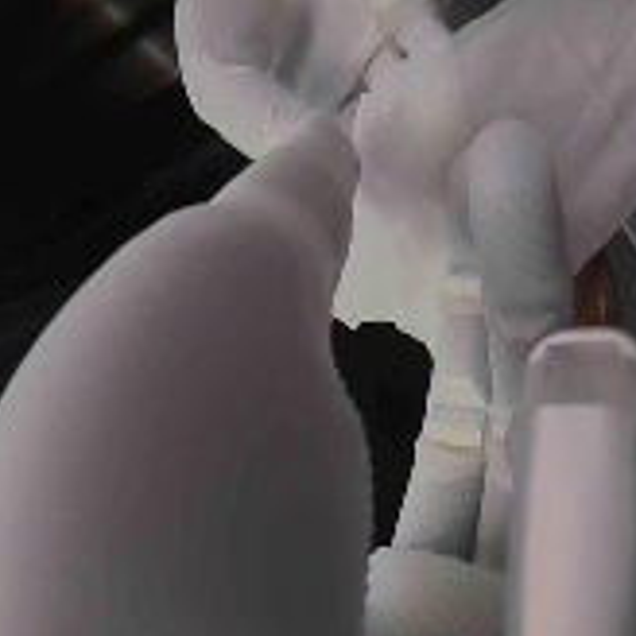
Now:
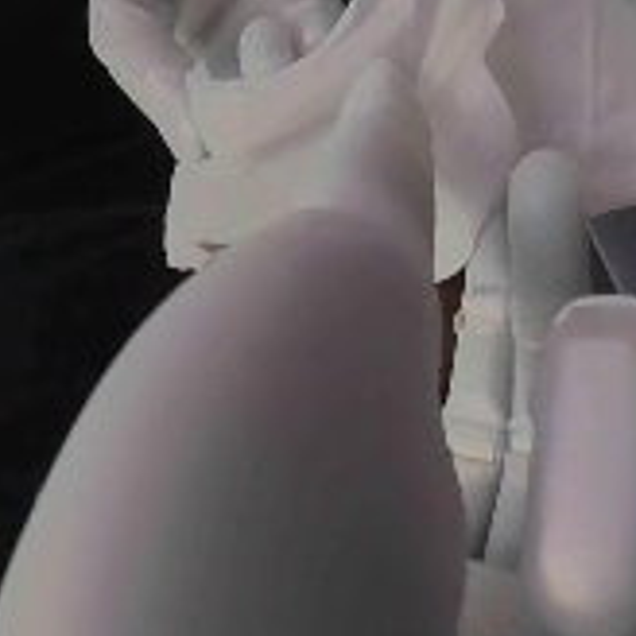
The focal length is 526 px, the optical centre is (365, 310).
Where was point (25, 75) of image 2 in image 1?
[27, 154]
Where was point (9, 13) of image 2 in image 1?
[4, 97]
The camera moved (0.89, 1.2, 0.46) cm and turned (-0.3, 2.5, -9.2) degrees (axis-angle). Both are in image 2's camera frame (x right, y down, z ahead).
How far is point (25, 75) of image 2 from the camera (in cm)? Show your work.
In image 1: (27, 154)
Lens distortion: too large to triangulate
Estimated depth ≈ 107.2 cm
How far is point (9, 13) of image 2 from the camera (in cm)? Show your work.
In image 1: (4, 97)
Lens distortion: too large to triangulate
Estimated depth ≈ 97.0 cm
